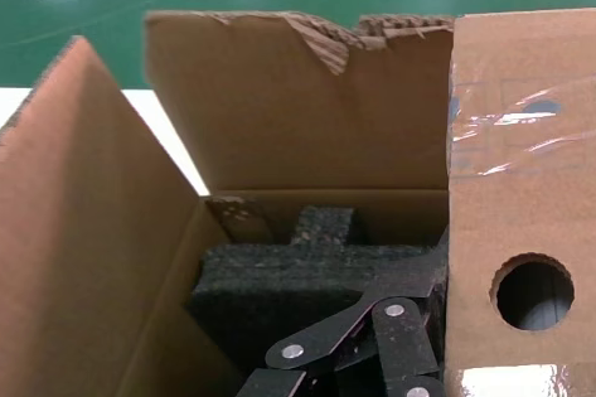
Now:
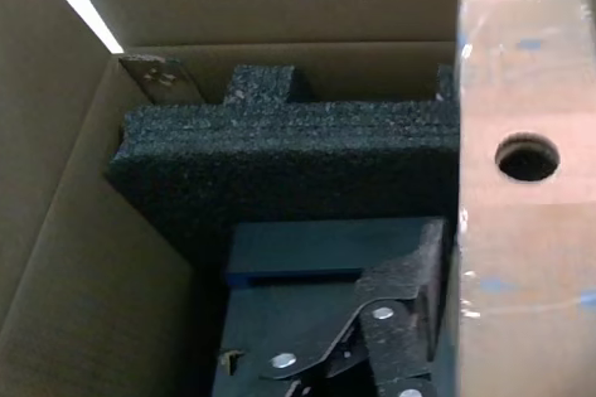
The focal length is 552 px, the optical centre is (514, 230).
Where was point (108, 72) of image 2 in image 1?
[196, 213]
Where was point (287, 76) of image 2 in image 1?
[347, 219]
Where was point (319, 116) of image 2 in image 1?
[373, 258]
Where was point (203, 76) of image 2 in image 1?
[274, 213]
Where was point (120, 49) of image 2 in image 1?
[207, 192]
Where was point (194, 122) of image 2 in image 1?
[265, 261]
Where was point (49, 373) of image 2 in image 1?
out of view
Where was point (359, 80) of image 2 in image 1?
[409, 219]
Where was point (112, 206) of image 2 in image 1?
[186, 330]
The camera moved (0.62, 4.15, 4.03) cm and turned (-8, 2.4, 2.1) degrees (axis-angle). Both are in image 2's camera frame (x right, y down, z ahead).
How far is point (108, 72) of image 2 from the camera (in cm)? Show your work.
In image 1: (196, 213)
Lens distortion: small
Corrected for the turn = (196, 213) rotated by (8, -2.4, -2.1) degrees = (158, 146)
Shift in y = 146 - 72 = 74 px
Pixels from centre = 146 - 230 = -84 px
Depth = (focal length * move down - pixels from centre * move ahead) / shift = (552 * 4.15 - (-84) * 4.03) / 74 = (2290.8 - (-338.52)) / 74 = 2629.32 / 74 = 35.5 cm
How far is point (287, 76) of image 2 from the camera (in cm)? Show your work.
In image 1: (347, 219)
Lens distortion: small
Corrected for the turn = (347, 219) rotated by (8, -2.4, -2.1) degrees = (317, 147)
Shift in y = 147 - 76 = 71 px
Pixels from centre = 147 - 230 = -83 px
Depth = (focal length * move down - pixels from centre * move ahead) / shift = (552 * 4.15 - (-83) * 4.03) / 71 = (2290.8 - (-334.49)) / 71 = 2625.29 / 71 = 37.0 cm
